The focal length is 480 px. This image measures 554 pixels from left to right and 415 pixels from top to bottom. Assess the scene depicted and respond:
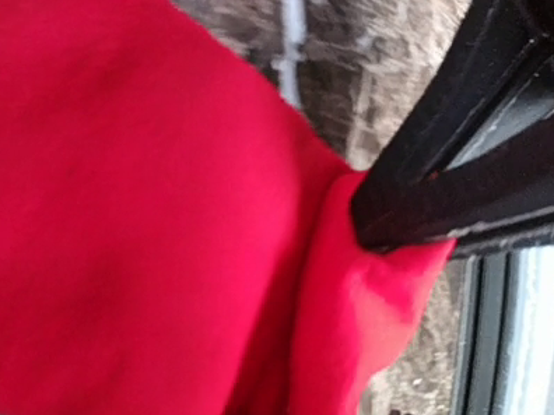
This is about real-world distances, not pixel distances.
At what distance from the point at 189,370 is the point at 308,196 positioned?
0.150ft

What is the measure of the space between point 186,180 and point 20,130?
3.1 cm

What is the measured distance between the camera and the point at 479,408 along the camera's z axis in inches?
7.24

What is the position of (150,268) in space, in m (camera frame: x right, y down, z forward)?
(-0.022, 0.011, 0.082)

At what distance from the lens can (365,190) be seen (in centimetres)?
10.2

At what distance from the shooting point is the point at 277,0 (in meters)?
0.107

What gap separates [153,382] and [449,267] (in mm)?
116

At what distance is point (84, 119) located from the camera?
7.5 cm

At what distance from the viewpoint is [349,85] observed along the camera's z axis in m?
0.125

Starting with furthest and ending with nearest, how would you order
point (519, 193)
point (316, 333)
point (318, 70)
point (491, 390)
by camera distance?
point (491, 390) → point (318, 70) → point (316, 333) → point (519, 193)

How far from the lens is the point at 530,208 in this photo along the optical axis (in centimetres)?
7.3

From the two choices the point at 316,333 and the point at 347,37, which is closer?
the point at 316,333

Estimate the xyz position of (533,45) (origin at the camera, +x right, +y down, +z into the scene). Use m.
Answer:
(0.055, -0.035, 0.089)

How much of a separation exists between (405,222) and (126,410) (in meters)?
0.063

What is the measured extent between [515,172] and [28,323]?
8.2cm

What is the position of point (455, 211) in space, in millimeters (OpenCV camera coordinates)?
(32, 1, 82)

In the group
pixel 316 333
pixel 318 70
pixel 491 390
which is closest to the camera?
pixel 316 333

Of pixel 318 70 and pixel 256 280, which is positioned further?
pixel 318 70

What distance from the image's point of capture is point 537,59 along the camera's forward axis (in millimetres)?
90

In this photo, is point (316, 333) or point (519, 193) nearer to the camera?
point (519, 193)

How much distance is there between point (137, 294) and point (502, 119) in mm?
82

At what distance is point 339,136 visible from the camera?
122 millimetres

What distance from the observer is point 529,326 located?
0.215m
